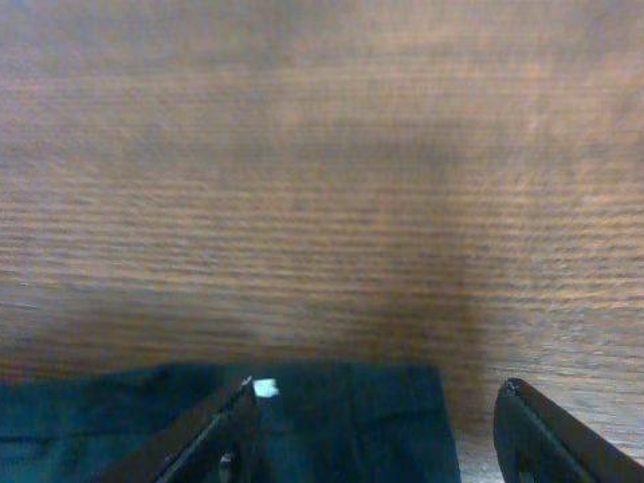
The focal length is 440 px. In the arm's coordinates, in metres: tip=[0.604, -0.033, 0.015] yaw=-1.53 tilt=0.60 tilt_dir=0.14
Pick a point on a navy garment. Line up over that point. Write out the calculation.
Navy garment: pixel (354, 421)
Spot straight below the gripper: (380, 384)
Offset right in the image ≈ -0.006 m
Offset up in the image ≈ -0.010 m
Image right, in the arm's axes = (cos(yaw), sin(yaw)) = (cos(-1.53), sin(-1.53)) = (0.041, -0.999)
Image up, in the arm's axes = (-sin(yaw), cos(yaw)) = (0.999, 0.041)
Move = offset right × image right + offset up × image up = -0.006 × (0.041, -0.999) + (-0.010) × (0.999, 0.041) = (-0.010, 0.006) m
New position = tip + move = (0.604, -0.033) + (-0.010, 0.006) = (0.594, -0.027) m
Length of the move = √((-0.010)² + 0.006²) = 0.012 m
Lined up before the move (within 0.02 m)? 0.012 < 0.02, so yes
